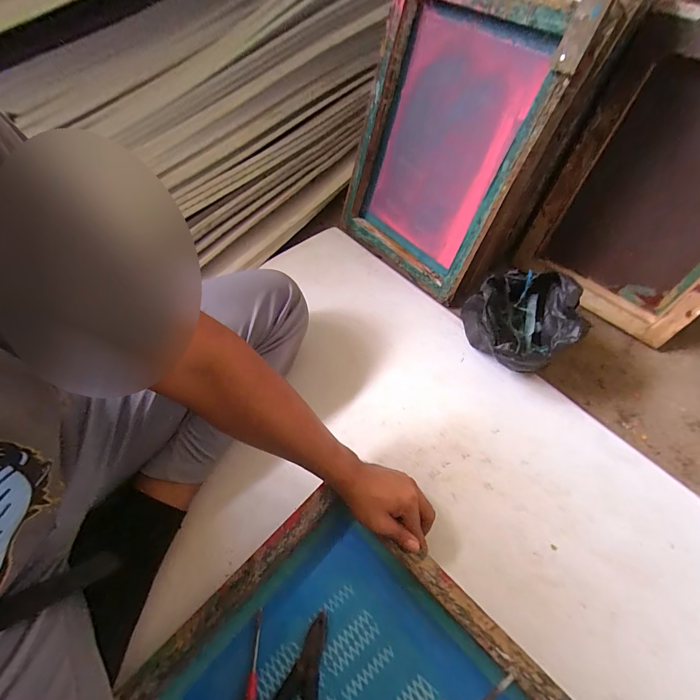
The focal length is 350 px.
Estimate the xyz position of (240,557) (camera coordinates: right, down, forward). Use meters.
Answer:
(-0.152, 0.287, 0.489)

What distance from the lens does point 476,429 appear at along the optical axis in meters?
0.560

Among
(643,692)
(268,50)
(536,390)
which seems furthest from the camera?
(268,50)

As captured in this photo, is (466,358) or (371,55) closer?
(466,358)

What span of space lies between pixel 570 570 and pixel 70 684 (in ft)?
1.831

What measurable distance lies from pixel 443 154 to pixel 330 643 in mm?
765

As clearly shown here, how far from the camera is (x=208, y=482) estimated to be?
51.5cm

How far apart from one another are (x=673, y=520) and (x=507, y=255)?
50.2 cm

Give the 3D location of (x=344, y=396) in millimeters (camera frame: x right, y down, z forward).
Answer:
(-10, 81, 607)

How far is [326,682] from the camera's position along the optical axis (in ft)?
1.364

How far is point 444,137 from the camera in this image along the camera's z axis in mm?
618

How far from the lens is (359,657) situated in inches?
16.79

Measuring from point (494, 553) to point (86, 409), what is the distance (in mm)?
538

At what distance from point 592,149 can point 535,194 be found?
0.097 metres

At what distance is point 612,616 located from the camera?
0.433 meters

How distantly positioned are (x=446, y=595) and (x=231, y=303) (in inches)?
18.86

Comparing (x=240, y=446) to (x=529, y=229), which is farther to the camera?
(x=529, y=229)

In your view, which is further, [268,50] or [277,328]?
[268,50]

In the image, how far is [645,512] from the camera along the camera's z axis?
18.79 inches

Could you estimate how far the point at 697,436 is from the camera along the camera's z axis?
55.4 cm

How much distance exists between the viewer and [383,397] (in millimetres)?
598

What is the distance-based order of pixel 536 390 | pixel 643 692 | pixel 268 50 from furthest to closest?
1. pixel 268 50
2. pixel 536 390
3. pixel 643 692

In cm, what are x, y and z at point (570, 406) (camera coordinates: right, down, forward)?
(35.6, 9.2, 57.1)
